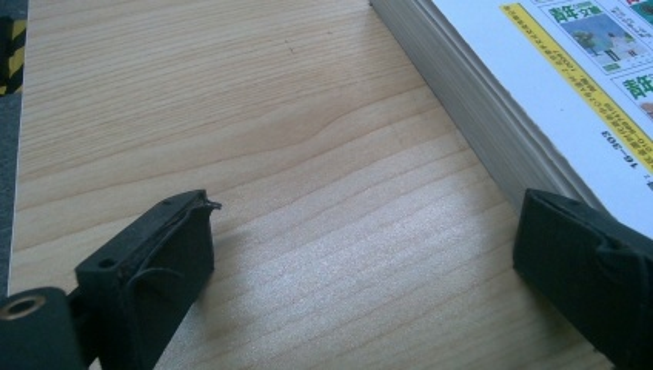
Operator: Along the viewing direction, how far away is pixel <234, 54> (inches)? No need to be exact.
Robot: 5 inches, roughly.
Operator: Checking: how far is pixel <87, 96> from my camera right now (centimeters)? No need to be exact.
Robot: I'd estimate 13 centimeters.
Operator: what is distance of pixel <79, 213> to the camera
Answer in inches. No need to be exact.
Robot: Roughly 4 inches from the viewpoint.
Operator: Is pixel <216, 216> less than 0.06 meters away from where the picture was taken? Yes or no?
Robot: No
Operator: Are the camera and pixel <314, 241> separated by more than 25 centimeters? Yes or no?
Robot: No
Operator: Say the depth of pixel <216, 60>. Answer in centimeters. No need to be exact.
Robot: Its depth is about 14 centimeters.
